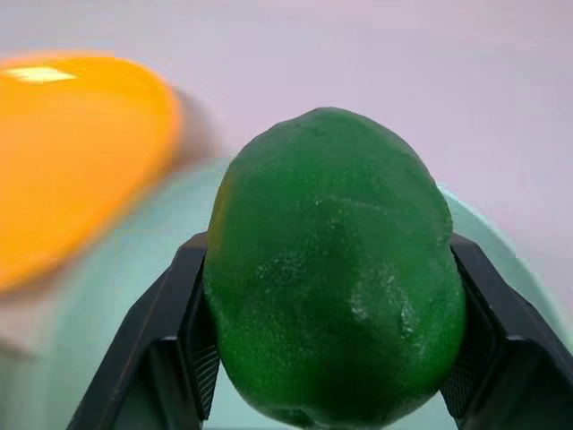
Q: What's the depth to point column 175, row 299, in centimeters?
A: I'd say 6.4 centimeters.
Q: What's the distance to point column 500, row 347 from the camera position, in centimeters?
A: Around 5.9 centimeters.
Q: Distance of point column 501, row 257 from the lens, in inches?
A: 5.8 inches from the camera.
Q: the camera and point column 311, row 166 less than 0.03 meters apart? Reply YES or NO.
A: NO
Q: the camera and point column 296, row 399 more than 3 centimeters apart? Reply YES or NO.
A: YES
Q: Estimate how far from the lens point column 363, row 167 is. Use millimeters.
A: Point column 363, row 167 sits about 64 millimeters away.
